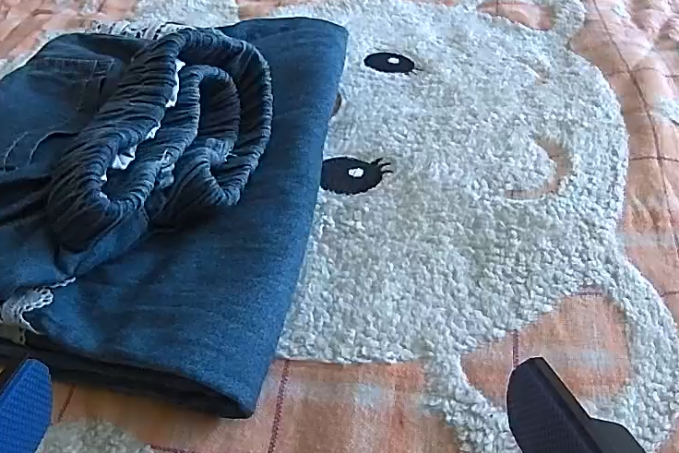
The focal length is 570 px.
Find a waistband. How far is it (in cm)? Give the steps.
Location: (172, 143)
Edges: (93, 114), (226, 208)
Size in the image = sqrt((226 - 93)^2 + (208 - 114)^2) = 163 px
Physical size: about 6.5 cm
Depth = focal length * physical size / size in the image = 570 * 6.5 / 163 = 22.7 cm
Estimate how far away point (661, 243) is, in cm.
20.1
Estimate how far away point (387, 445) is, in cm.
16.9
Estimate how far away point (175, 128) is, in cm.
22.4
